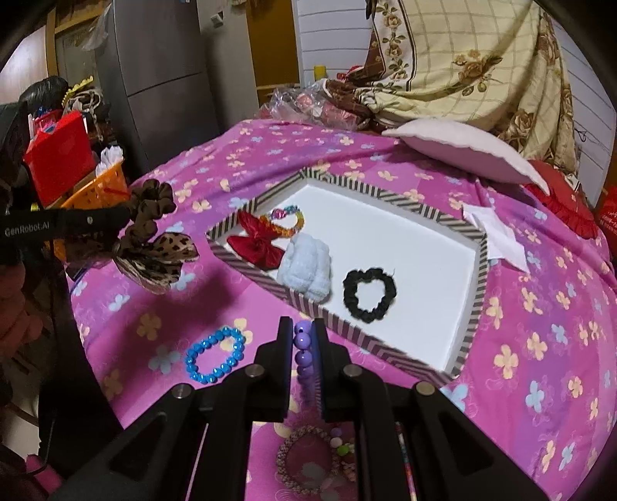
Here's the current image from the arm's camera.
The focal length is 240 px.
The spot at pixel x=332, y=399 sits 6.3 cm from the camera.
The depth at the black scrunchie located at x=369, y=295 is 25.5 cm.
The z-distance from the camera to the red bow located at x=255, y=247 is 28.0 cm.
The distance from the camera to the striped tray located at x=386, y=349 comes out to 18.2 cm.
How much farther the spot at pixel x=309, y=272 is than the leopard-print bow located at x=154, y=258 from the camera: 6.1 cm.
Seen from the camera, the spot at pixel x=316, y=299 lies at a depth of 23.9 cm.
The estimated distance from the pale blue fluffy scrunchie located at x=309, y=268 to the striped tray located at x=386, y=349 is 10.6 cm.
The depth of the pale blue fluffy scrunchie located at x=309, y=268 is 23.1 cm.
